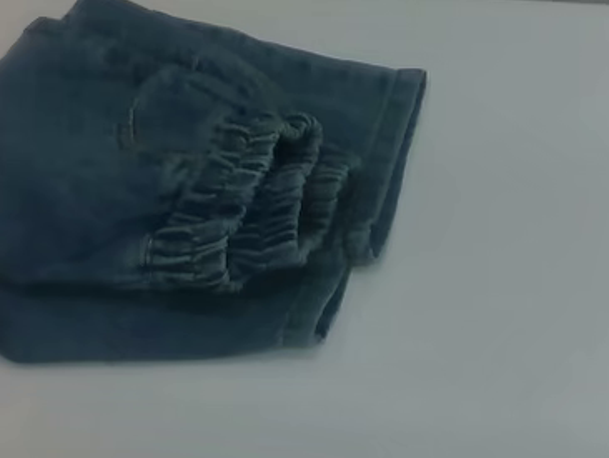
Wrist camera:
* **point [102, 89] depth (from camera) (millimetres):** 648
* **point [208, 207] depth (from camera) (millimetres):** 553
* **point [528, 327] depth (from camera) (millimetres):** 550
